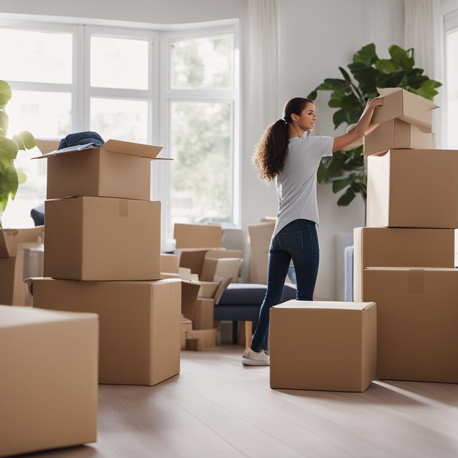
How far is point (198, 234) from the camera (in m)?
5.645
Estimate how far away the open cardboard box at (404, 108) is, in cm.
333.2
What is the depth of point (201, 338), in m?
4.520
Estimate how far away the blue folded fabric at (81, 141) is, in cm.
330.3
